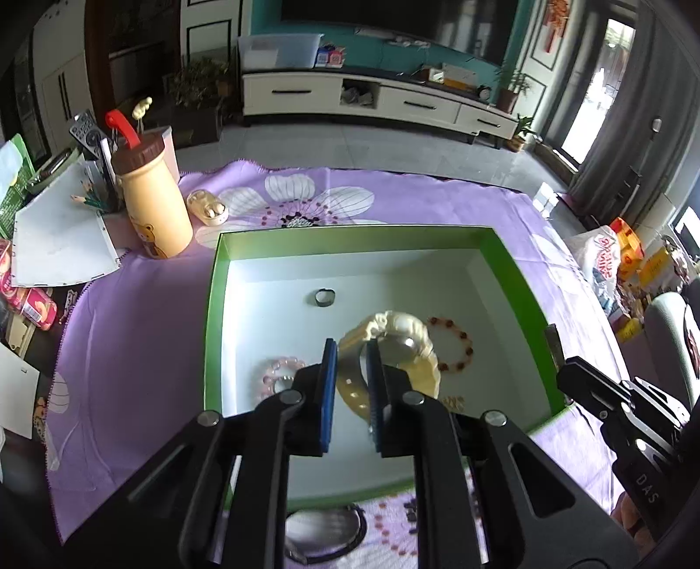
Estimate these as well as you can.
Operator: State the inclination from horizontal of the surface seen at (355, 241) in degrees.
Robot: 90
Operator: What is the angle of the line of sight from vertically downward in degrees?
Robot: 36
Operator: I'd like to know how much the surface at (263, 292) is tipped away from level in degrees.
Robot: 4
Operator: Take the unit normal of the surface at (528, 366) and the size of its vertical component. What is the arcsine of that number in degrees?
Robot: 0
